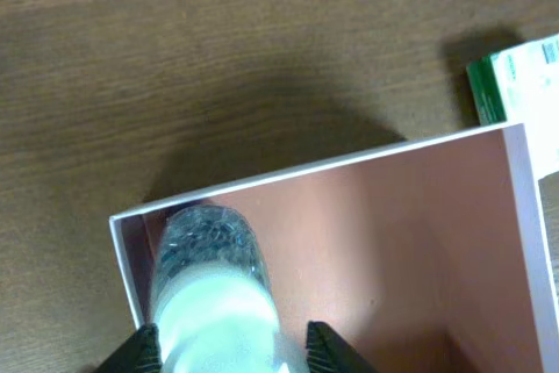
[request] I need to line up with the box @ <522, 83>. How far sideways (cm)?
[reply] right 18.2 cm
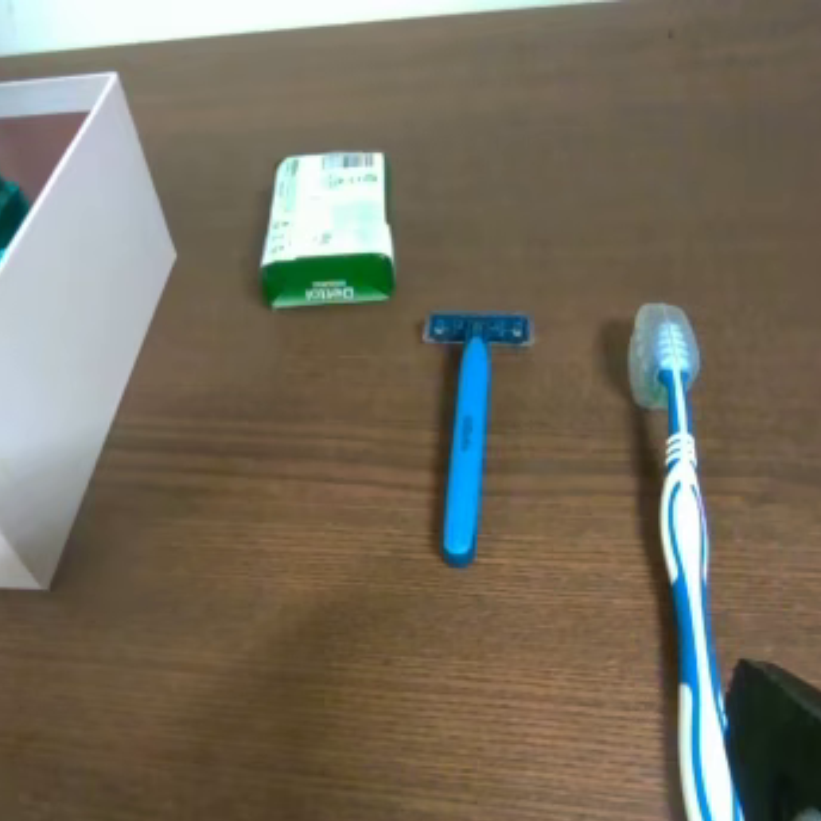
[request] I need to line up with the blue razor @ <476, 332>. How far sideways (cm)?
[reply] right 6.2 cm
